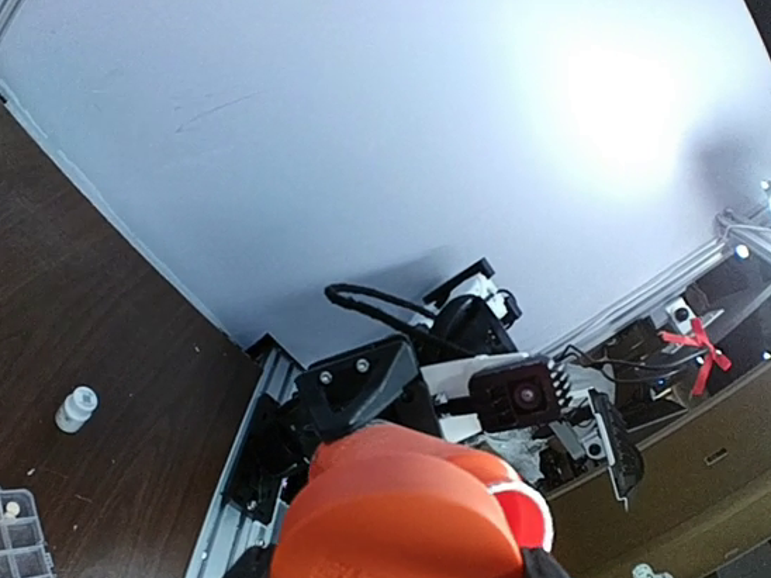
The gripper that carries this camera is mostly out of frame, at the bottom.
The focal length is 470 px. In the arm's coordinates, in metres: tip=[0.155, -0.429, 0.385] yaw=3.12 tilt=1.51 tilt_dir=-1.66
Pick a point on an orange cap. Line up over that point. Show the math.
Orange cap: at (398, 554)
Spot straight below the gripper: (394, 574)
Error right in the picture ≈ -0.010 m
Error up in the picture ≈ -0.003 m
Picture right, in the arm's axes = (cos(yaw), sin(yaw)) = (cos(3.12), sin(3.12)) = (-1.000, 0.022)
Picture up, in the arm's axes = (-sin(yaw), cos(yaw)) = (-0.022, -1.000)
Move = error right × picture right + error up × picture up = -0.010 × (-1.000, 0.022) + (-0.003) × (-0.022, -1.000) = (0.010, 0.003) m
Goal = tip + move = (0.155, -0.429) + (0.010, 0.003) = (0.165, -0.426) m
Distance to move = √(0.010² + 0.003²) = 0.010 m
Lined up already (within 0.02 m)? 0.010 < 0.02, so yes
